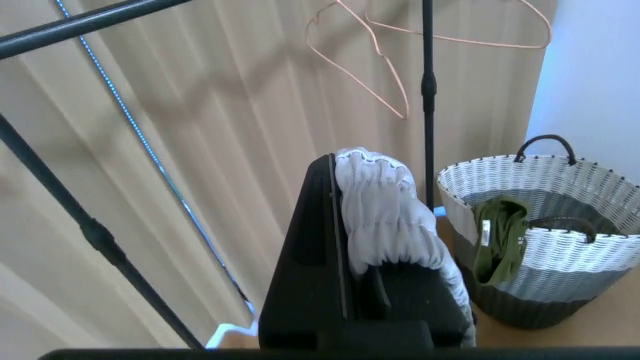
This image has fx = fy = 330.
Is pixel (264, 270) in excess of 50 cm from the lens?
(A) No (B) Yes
B
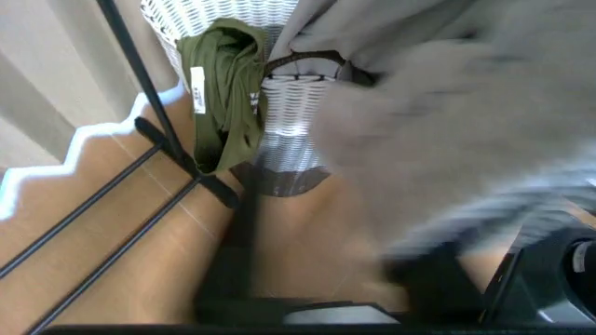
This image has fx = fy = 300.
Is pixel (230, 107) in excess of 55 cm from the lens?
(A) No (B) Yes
A
